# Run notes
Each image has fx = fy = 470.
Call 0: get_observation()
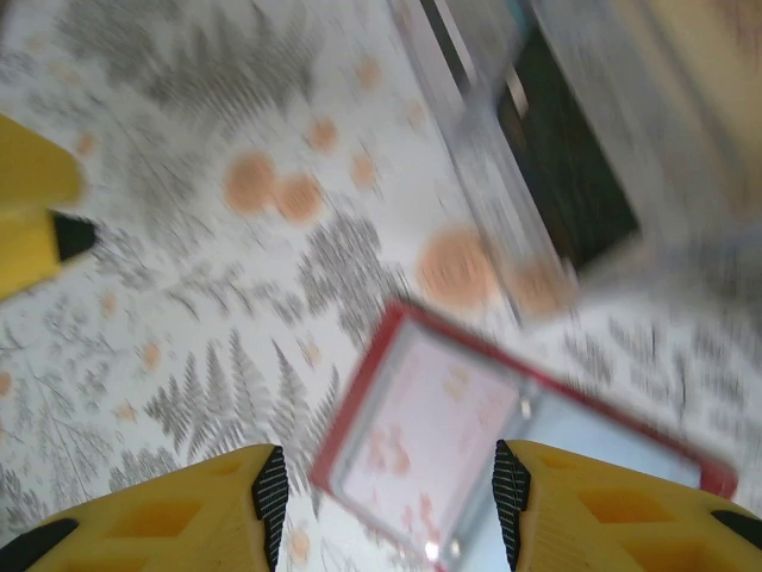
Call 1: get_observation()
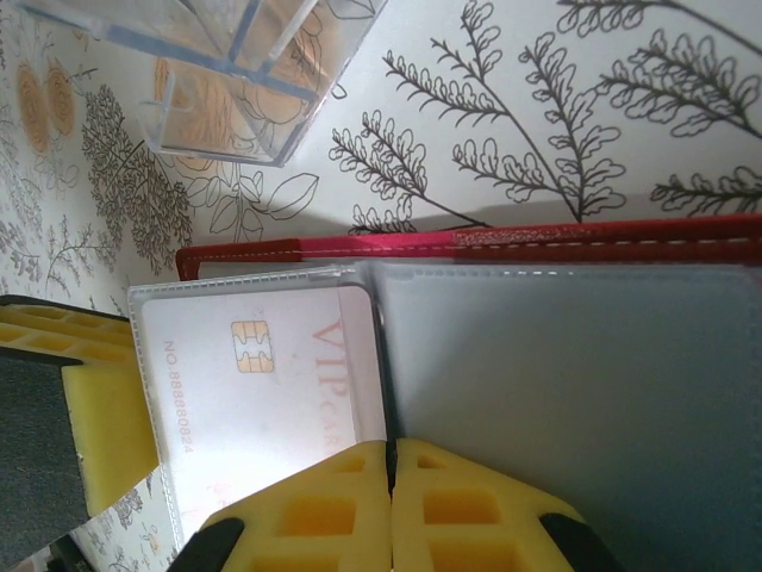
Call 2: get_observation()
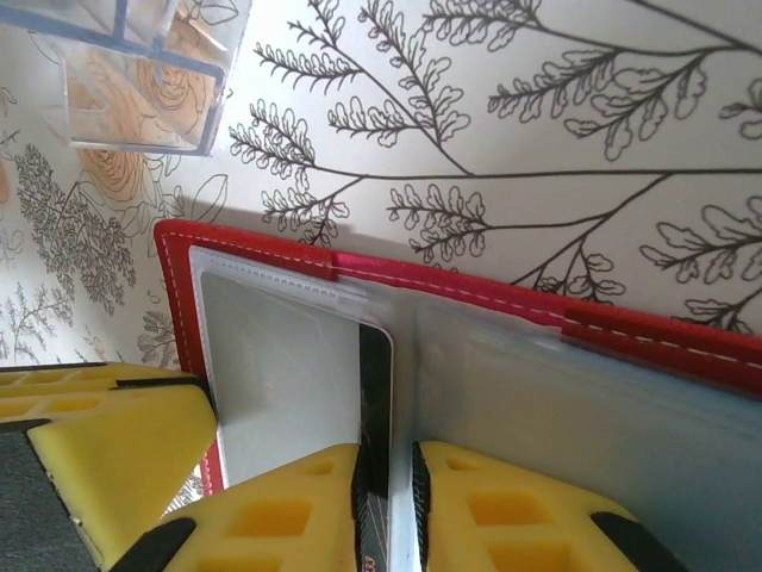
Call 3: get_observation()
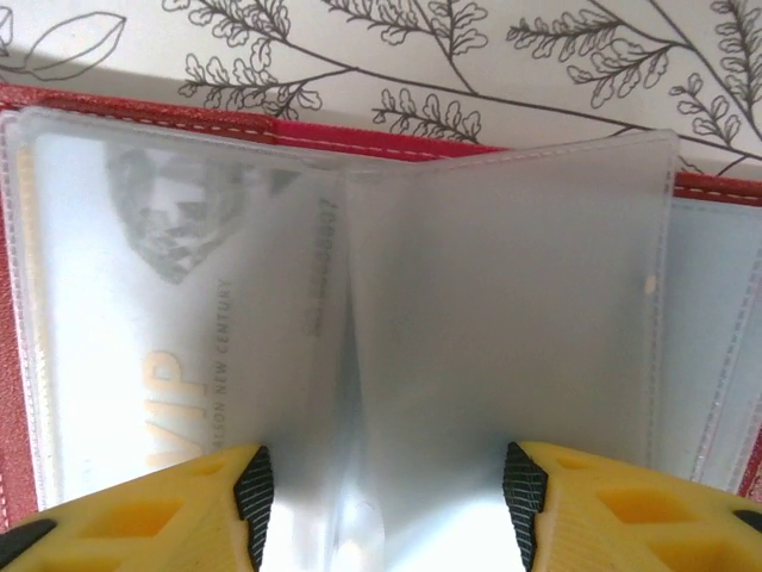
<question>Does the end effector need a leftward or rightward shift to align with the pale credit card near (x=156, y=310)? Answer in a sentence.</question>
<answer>Relative to the end effector, the pale credit card near (x=156, y=310) falls on the left.</answer>
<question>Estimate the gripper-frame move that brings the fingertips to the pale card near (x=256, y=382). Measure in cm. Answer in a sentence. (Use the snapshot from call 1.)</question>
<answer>Your fingertips get to the pale card near (x=256, y=382) if you move the hand 2.8 cm left, 1.1 cm up and 1.2 cm forward.</answer>
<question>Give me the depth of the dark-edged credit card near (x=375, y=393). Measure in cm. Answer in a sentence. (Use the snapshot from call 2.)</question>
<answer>The range from the camera to the dark-edged credit card near (x=375, y=393) is 8.9 cm.</answer>
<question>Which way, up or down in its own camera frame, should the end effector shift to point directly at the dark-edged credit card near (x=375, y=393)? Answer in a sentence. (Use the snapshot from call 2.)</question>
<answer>To face the dark-edged credit card near (x=375, y=393) head-on, the arm should shift in its camera frame up.</answer>
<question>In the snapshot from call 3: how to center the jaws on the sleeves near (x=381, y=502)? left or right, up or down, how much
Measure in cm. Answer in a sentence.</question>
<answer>To face the sleeves near (x=381, y=502) head-on, the hand should translate 0.2 cm left and 0.7 cm down.</answer>
